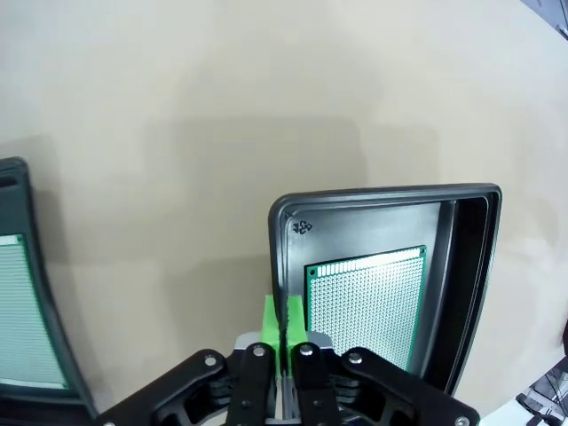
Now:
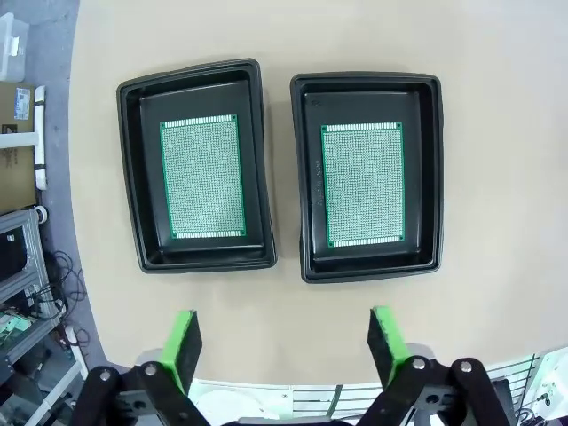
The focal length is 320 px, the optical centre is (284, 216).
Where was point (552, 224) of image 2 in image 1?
hidden
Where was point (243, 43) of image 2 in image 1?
[25, 124]
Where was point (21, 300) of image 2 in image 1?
out of view
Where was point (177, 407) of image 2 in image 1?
on the gripper
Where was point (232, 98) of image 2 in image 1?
[11, 212]
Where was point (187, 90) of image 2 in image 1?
out of view
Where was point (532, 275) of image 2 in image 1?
hidden
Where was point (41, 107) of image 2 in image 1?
out of view
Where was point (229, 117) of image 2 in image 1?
[13, 239]
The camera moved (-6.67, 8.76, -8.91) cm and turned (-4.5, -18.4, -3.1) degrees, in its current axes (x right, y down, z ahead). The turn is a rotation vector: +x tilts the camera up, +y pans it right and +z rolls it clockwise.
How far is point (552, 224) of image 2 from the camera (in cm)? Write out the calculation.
Same point in image 1: hidden, so can't triangulate
Estimated depth ≈ 30.5 cm
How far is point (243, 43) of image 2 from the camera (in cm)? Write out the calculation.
Same point in image 1: (25, 124)
Lens distortion: too large to triangulate
Estimated depth ≈ 27.7 cm
